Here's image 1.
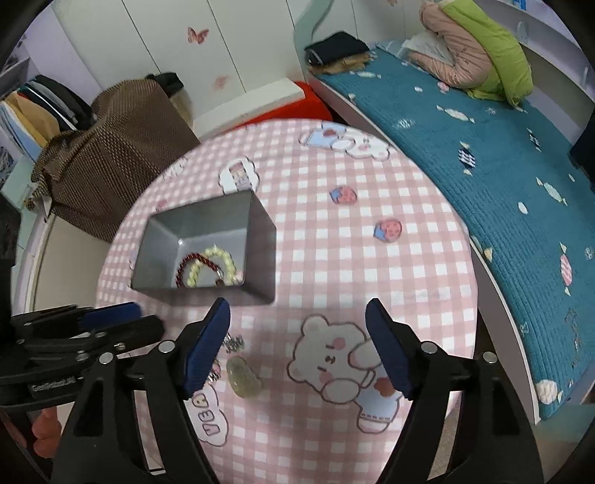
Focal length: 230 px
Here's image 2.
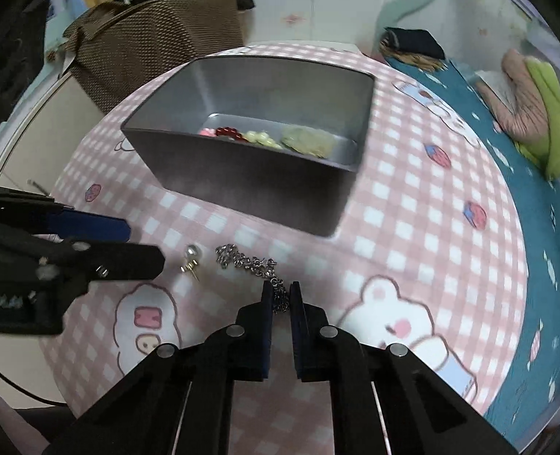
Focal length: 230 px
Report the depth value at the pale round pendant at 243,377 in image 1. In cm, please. 19.0
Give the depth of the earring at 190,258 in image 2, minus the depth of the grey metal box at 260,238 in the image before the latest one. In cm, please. -6.6
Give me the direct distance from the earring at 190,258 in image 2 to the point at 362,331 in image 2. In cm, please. 11.6
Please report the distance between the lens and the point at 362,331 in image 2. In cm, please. 11.5
